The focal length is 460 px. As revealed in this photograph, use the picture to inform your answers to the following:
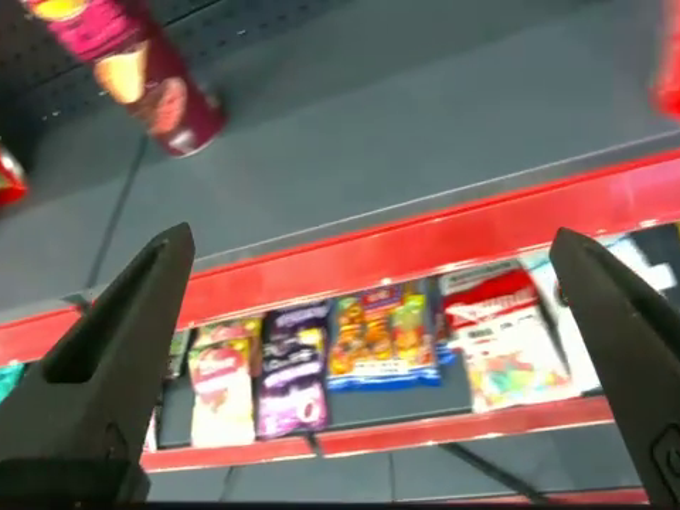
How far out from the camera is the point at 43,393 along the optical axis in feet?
0.239

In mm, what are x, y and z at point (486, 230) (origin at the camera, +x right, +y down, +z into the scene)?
(88, -14, 279)

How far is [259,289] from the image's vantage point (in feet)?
1.066

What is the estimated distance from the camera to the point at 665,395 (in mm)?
81

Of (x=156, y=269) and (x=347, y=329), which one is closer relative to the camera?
(x=156, y=269)

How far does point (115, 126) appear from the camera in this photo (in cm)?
53.3

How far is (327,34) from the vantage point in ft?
1.487

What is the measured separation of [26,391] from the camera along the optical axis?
0.073 metres

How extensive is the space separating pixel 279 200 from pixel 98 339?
0.827ft

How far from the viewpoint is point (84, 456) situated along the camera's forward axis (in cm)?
6.9

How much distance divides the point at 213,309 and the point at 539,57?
0.288 m

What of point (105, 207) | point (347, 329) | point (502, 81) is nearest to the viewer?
point (502, 81)

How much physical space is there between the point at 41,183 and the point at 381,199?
426 mm

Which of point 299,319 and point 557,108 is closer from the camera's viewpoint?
point 557,108

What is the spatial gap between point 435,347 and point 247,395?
11.75 inches

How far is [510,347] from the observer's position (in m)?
0.590

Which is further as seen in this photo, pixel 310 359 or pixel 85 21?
pixel 310 359

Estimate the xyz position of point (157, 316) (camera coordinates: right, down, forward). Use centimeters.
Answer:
(-3.9, 1.3, 10.0)

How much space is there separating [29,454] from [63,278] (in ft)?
1.224

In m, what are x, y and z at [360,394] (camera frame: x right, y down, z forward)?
(0.029, 0.199, 0.655)

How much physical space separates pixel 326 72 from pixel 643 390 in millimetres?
381

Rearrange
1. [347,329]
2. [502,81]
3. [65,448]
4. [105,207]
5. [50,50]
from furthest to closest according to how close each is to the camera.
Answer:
[347,329] → [50,50] → [105,207] → [502,81] → [65,448]

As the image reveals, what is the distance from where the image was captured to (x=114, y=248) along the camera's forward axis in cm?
38.1
